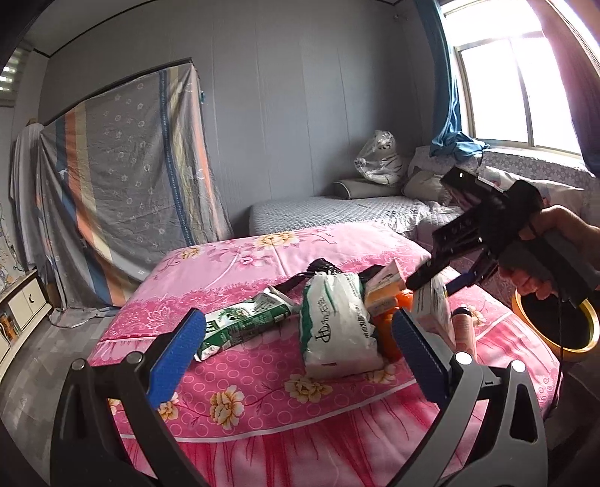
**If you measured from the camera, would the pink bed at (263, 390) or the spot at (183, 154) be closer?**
The pink bed at (263, 390)

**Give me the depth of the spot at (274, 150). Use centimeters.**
About 189.5 cm

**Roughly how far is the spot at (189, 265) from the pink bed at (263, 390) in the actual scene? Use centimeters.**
About 43.7 cm

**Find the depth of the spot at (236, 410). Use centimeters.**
About 18.6 cm

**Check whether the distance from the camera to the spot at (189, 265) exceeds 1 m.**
Nope

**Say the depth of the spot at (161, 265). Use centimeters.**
About 57.3 cm

